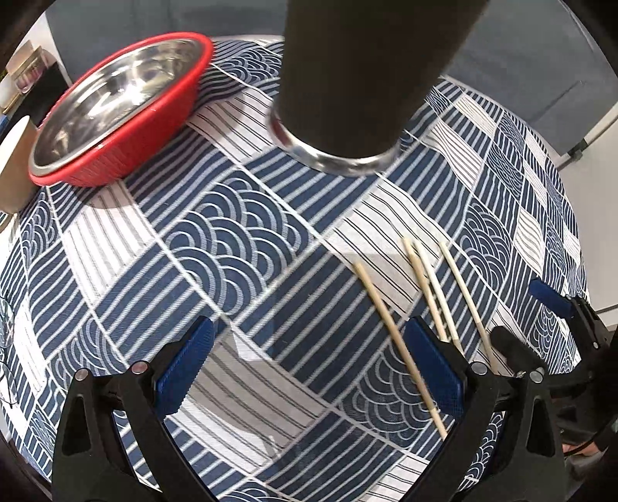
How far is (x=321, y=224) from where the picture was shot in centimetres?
15.1

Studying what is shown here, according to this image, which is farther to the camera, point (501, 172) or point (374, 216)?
point (501, 172)

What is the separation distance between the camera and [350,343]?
0.434ft

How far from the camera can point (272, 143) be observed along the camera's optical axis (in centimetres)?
16.6

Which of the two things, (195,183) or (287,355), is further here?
(195,183)

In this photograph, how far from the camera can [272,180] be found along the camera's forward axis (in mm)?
155

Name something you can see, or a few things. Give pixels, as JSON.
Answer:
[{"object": "beige mug", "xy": [14, 162]}]

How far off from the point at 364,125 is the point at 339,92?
2.9 centimetres

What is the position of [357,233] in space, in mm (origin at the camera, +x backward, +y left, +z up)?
(-153, -32, 12)

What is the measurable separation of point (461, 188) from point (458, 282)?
9.5 centimetres

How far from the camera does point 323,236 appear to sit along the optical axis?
0.488 ft

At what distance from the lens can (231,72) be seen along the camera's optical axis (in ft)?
0.621

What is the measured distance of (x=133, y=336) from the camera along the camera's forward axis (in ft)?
0.364

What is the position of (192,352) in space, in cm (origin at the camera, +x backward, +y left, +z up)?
(-8.2, 4.7, -4.1)

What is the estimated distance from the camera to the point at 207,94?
17.3cm

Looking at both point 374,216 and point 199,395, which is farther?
point 374,216

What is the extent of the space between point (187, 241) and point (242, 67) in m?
0.202

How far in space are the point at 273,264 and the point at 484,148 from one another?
29.7 cm
